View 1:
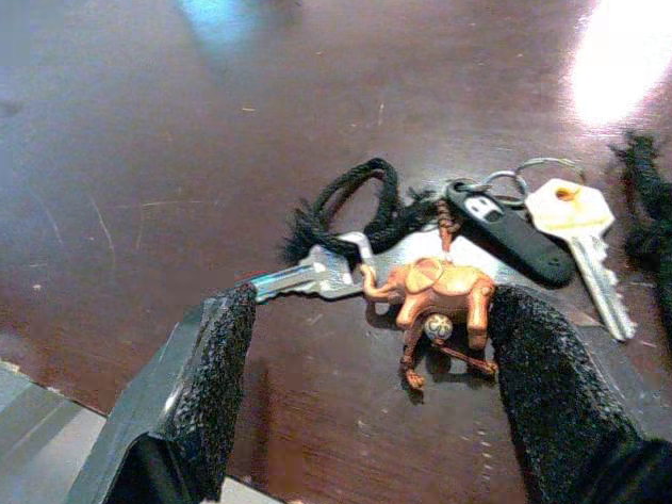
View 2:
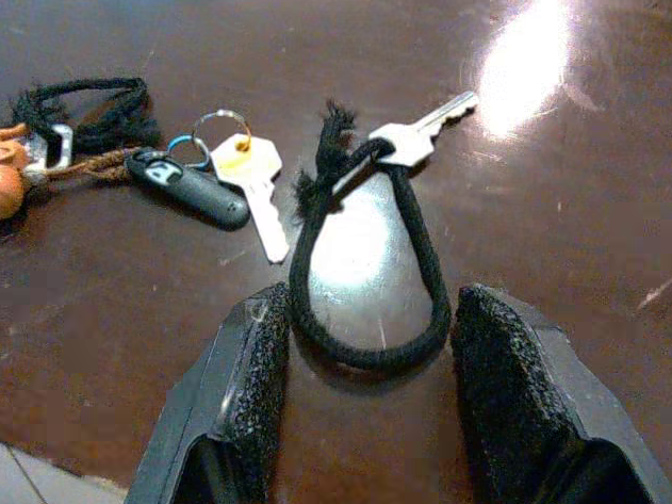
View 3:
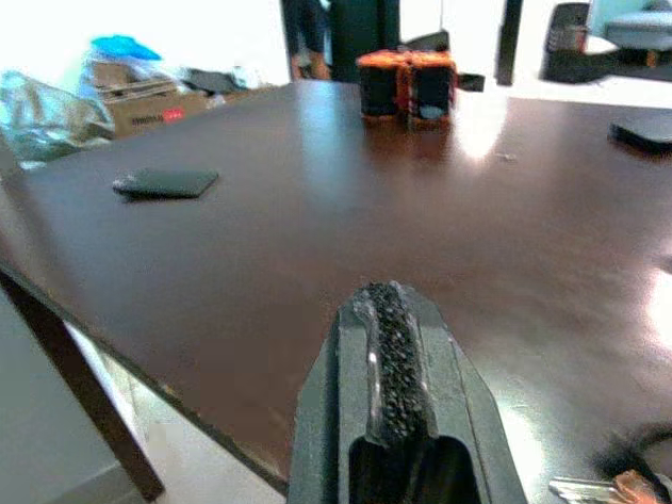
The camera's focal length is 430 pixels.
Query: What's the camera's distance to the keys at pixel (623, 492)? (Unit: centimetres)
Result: 17.3
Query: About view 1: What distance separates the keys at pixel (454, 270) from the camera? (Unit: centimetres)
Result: 11.0
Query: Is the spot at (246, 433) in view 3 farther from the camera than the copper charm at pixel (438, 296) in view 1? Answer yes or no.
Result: Yes
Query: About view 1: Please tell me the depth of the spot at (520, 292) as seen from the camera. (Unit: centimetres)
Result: 10.0
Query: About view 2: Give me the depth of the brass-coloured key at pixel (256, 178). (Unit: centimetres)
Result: 13.5
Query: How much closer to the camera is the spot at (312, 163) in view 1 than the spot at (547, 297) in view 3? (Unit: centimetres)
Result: 13.0
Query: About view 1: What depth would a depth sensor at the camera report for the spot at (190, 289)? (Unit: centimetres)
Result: 13.5
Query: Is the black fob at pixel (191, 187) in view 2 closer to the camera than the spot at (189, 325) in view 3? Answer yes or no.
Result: Yes
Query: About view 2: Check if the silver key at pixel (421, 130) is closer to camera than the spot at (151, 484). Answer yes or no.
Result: No
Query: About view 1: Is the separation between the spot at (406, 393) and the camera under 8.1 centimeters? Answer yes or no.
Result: No
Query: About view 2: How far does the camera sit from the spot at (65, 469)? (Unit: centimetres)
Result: 9.5
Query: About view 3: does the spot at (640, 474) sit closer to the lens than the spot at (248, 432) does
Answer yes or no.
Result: Yes
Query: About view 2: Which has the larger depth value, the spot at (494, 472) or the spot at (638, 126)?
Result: spot at (638, 126)
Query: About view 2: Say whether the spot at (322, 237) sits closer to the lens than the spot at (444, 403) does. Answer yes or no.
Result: No
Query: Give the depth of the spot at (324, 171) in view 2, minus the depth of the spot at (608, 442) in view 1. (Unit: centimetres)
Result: 6.2
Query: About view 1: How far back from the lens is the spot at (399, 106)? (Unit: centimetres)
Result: 16.1
